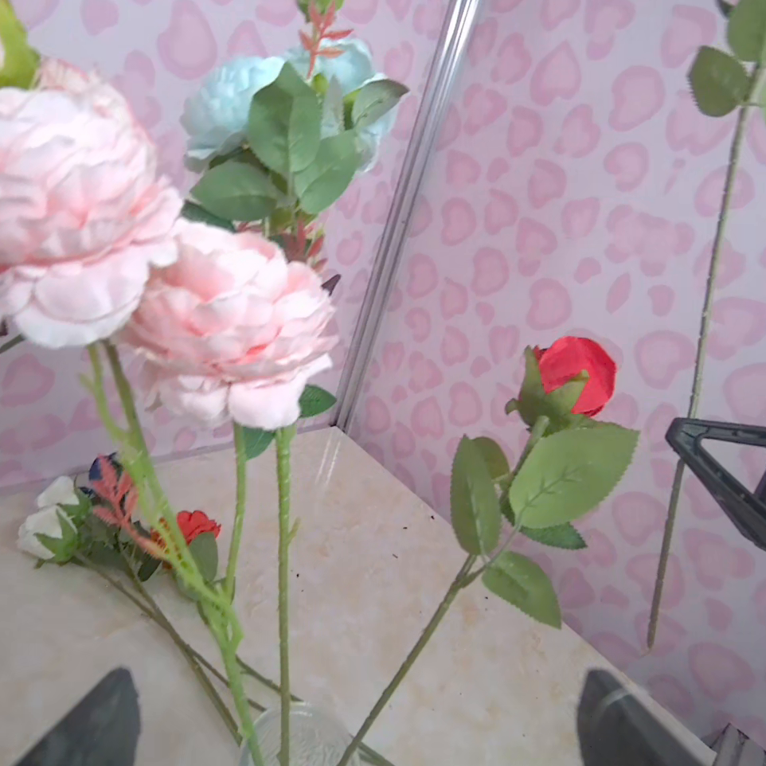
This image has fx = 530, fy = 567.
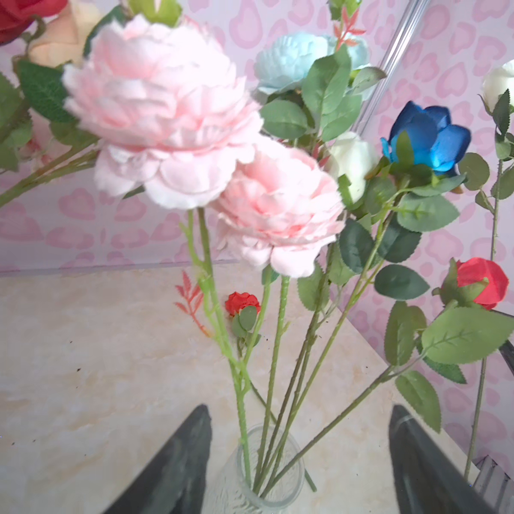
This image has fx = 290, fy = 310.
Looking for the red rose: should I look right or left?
right
